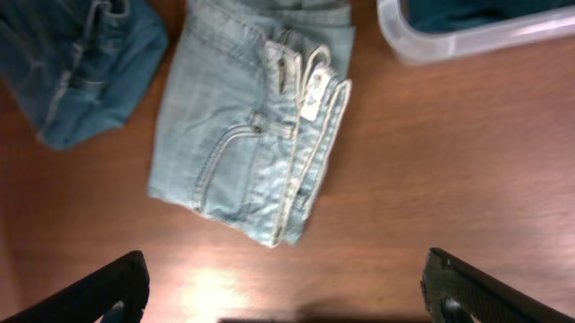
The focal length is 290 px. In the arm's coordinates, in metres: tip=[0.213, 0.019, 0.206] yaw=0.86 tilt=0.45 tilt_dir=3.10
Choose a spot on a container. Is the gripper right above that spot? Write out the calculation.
Container: pixel (420, 48)
Spot straight below the gripper: (348, 174)
Offset right in the picture: about 0.047 m
Offset up in the picture: about 0.088 m
Picture right, in the arm's axes = (cos(yaw), sin(yaw)) = (cos(0.86), sin(0.86)) = (0.652, 0.758)
Picture up, in the arm's axes = (-sin(yaw), cos(yaw)) = (-0.758, 0.652)
Move = offset right * picture right + offset up * picture up = 0.047 * (0.652, 0.758) + 0.088 * (-0.758, 0.652) = (-0.036, 0.093) m
Goal = tip + move = (0.213, 0.019) + (-0.036, 0.093) = (0.177, 0.112) m
Length of the move = sqrt((-0.036)^2 + 0.093^2) = 0.100 m
Lined up (within 0.02 m)? 0.100 >= 0.02, so no
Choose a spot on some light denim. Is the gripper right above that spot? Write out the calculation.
Light denim: pixel (243, 152)
Spot straight below the gripper: (348, 174)
Offset right in the picture: about -0.104 m
Offset up in the picture: about 0.023 m
Picture right, in the arm's axes = (cos(yaw), sin(yaw)) = (cos(0.86), sin(0.86)) = (0.652, 0.758)
Picture up, in the arm's axes = (-sin(yaw), cos(yaw)) = (-0.758, 0.652)
Move = offset right * picture right + offset up * picture up = -0.104 * (0.652, 0.758) + 0.023 * (-0.758, 0.652) = (-0.085, -0.064) m
Goal = tip + move = (0.213, 0.019) + (-0.085, -0.064) = (0.128, -0.045) m
Length of the move = sqrt((-0.085)^2 + (-0.064)^2) = 0.106 m
Lined up (within 0.02 m)? 0.106 >= 0.02, so no
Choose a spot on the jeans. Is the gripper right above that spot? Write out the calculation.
Jeans: pixel (83, 46)
Spot straight below the gripper: (348, 174)
Offset right in the picture: about -0.267 m
Offset up in the picture: about 0.131 m
Picture right, in the arm's axes = (cos(yaw), sin(yaw)) = (cos(0.86), sin(0.86)) = (0.652, 0.758)
Picture up, in the arm's axes = (-sin(yaw), cos(yaw)) = (-0.758, 0.652)
Move = offset right * picture right + offset up * picture up = -0.267 * (0.652, 0.758) + 0.131 * (-0.758, 0.652) = (-0.273, -0.117) m
Goal = tip + move = (0.213, 0.019) + (-0.273, -0.117) = (-0.060, -0.098) m
Length of the move = sqrt((-0.273)^2 + (-0.117)^2) = 0.297 m
Lined up (within 0.02 m)? 0.297 >= 0.02, so no
